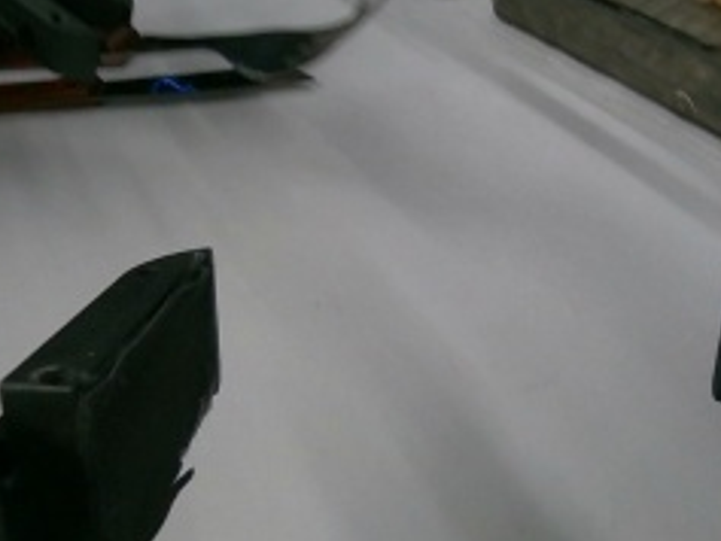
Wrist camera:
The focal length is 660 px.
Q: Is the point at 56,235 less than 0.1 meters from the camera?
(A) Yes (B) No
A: (B)
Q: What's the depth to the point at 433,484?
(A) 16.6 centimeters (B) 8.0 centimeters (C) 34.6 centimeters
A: (A)
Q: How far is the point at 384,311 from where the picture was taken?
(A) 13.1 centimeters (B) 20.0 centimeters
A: (B)
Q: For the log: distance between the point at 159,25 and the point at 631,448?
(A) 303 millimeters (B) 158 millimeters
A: (A)
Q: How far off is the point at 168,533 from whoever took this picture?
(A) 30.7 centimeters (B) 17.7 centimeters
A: (B)
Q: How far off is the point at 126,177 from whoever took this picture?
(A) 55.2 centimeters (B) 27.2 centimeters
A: (B)
